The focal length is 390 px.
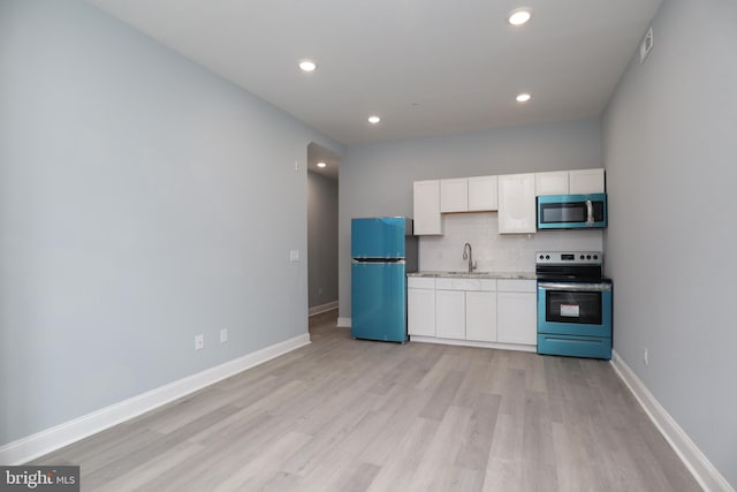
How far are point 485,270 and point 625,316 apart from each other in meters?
1.86

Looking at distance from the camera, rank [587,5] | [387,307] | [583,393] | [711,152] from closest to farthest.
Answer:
[711,152] < [587,5] < [583,393] < [387,307]

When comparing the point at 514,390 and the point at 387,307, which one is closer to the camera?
the point at 514,390

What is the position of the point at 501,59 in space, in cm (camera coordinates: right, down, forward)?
(114, -160, 332)

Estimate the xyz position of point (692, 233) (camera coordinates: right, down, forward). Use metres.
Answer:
(1.75, -0.07, 2.09)

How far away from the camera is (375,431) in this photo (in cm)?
253

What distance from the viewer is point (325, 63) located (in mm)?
3395

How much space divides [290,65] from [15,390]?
9.81 feet

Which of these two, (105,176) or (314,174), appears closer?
(105,176)

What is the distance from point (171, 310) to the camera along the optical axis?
3096mm

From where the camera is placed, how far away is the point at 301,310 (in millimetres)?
4805

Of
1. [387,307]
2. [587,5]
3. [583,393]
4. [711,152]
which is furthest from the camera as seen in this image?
[387,307]

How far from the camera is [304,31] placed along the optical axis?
2900mm

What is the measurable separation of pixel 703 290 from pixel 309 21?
2925mm

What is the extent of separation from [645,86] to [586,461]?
2627mm

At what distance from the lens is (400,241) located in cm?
493

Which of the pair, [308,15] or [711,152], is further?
[308,15]

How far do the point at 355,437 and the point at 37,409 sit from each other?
186 centimetres

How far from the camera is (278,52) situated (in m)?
3.19

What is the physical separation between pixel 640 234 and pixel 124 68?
4.04m

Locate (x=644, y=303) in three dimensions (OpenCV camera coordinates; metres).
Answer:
(2.09, 0.44, 2.94)

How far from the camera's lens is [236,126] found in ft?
12.4

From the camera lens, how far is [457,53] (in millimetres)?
3223
